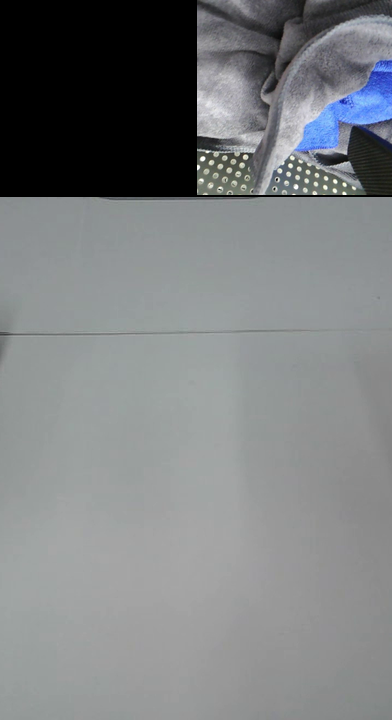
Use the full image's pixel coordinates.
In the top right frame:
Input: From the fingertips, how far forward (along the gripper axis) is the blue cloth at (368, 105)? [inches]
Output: 1.6 in.
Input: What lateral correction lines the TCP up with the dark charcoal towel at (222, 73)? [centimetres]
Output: Looks like 3.5 cm left.
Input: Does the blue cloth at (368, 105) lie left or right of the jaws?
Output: My answer: right.
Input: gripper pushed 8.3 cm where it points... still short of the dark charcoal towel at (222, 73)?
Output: No
